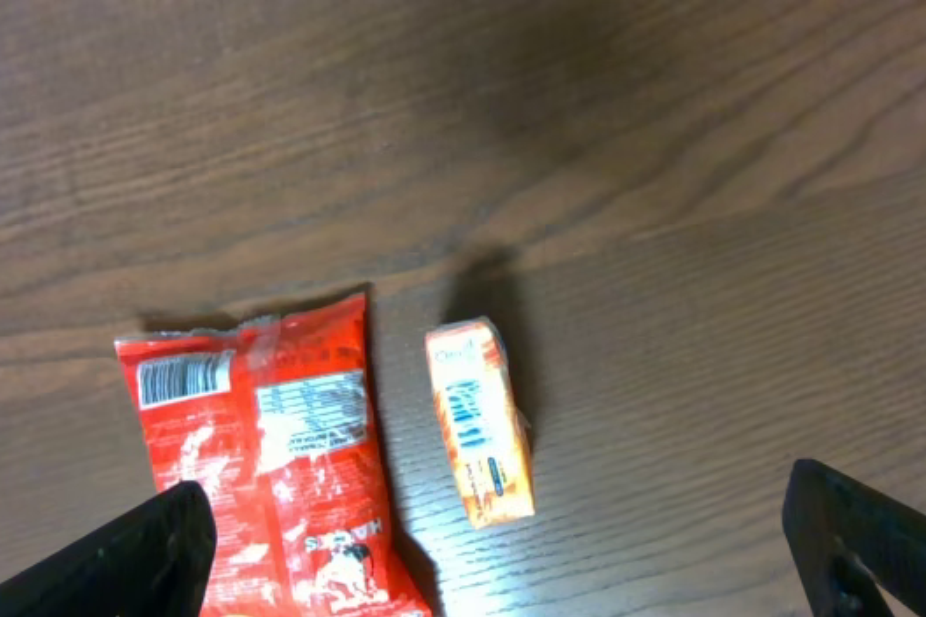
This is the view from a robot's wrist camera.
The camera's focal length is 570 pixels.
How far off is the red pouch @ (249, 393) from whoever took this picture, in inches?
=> 9in
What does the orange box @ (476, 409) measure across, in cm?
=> 3cm
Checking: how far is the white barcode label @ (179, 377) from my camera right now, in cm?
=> 24cm
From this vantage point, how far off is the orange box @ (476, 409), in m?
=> 0.21m
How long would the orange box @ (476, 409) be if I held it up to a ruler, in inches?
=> 3in
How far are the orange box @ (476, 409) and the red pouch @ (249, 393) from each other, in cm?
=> 10cm
